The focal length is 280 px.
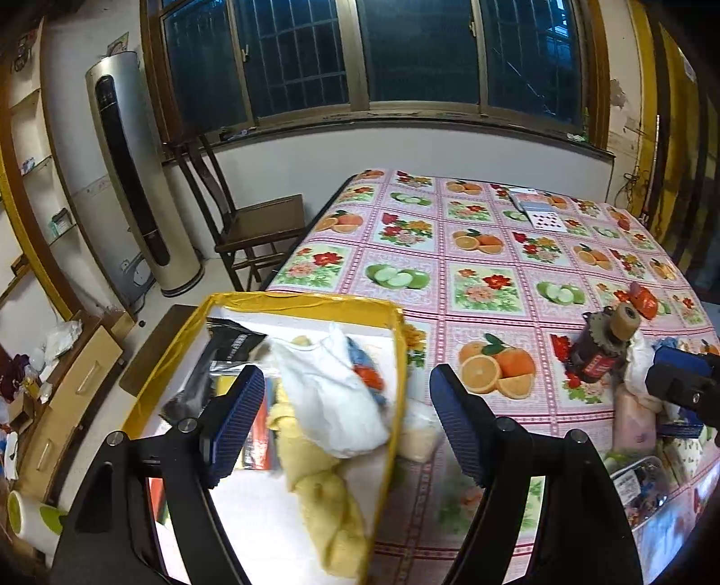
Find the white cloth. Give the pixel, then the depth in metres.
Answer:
(333, 405), 0.169 metres

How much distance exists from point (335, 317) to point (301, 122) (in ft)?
4.464

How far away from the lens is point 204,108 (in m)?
1.306

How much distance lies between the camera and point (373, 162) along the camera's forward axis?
4.203ft

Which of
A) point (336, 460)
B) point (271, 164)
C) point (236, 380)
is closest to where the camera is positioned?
point (236, 380)

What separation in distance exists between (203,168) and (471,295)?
47.39 inches

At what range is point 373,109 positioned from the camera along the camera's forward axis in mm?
1193

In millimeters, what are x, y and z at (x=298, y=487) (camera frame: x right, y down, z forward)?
(-33, 130, 154)

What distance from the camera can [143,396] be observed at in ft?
0.661

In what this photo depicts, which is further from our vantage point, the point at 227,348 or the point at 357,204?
the point at 357,204

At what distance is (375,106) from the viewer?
118.4cm

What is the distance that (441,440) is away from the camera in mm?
202

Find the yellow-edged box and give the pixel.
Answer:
(396, 360)

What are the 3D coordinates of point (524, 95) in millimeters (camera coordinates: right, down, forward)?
(882, -993, 890)

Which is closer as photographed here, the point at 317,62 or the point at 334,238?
the point at 334,238

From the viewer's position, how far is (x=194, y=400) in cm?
20.6

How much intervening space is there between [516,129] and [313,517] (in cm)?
148.7

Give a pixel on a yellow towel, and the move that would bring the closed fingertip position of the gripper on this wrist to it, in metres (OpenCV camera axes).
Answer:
(324, 486), offset (-0.015, 0.096, 0.026)

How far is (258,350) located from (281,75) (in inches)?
65.81

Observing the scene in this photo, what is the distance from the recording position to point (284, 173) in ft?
4.671
